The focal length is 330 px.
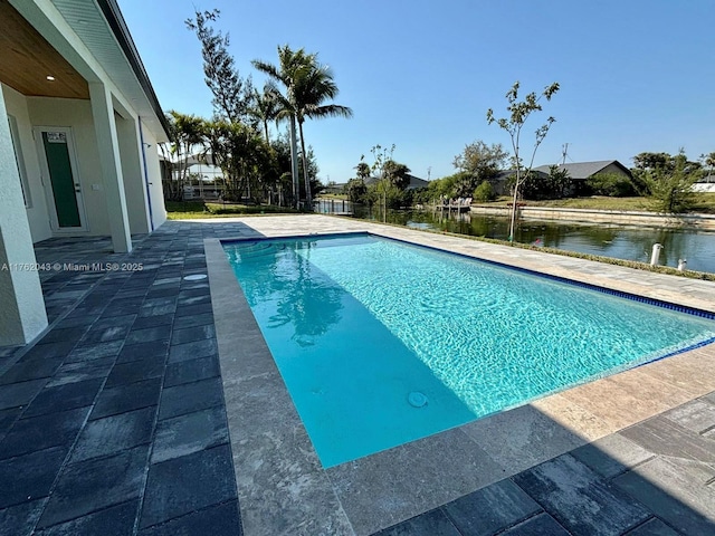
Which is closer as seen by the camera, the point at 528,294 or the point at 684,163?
the point at 528,294

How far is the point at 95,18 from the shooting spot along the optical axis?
3.57 meters

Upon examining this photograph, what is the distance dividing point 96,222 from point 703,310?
35.6 feet

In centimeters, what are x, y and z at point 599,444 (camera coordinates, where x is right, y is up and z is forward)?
(117, -86, 159)

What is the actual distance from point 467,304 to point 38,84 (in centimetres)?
826

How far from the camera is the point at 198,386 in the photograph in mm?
2014

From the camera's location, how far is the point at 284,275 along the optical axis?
6234 mm

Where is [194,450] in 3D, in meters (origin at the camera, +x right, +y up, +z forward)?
(-0.75, -0.84, 1.51)

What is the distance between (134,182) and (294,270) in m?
4.99

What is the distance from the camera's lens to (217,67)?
22.4 metres

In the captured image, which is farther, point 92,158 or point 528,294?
point 92,158

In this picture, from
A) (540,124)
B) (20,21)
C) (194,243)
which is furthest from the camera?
(540,124)

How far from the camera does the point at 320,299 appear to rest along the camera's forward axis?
502 cm

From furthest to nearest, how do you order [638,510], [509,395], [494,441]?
[509,395] > [494,441] > [638,510]

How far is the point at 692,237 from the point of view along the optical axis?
13891 mm

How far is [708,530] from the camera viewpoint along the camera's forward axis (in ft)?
3.82

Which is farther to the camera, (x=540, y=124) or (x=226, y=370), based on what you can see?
(x=540, y=124)

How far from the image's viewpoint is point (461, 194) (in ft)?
106

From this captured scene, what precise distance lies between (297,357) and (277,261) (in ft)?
13.3

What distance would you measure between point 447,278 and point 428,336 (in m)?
2.30

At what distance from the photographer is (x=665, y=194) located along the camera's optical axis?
1892 cm

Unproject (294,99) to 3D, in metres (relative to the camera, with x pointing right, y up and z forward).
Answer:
(-3.12, 8.30, 16.22)

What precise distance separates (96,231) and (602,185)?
1437 inches
